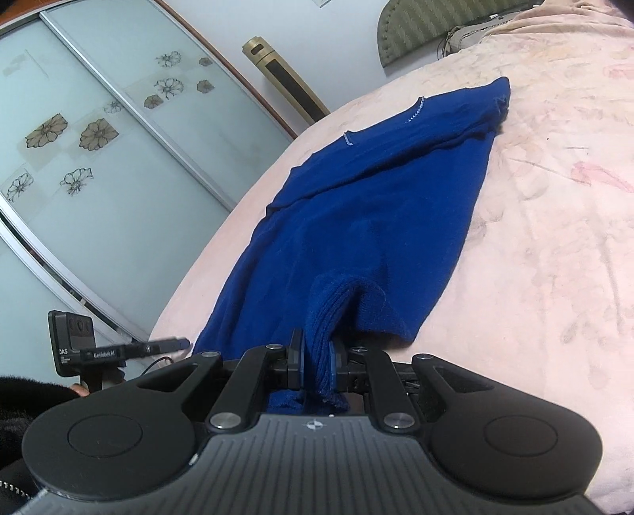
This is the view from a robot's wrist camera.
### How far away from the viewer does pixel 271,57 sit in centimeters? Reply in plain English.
The camera depth at pixel 271,57 is 125.0 centimeters.

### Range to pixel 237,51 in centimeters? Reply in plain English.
Seen from the camera, pixel 237,51 lies at a depth of 145.8 centimeters.

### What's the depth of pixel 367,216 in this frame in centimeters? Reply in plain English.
Pixel 367,216 appears at a camera distance of 30.8 centimeters.

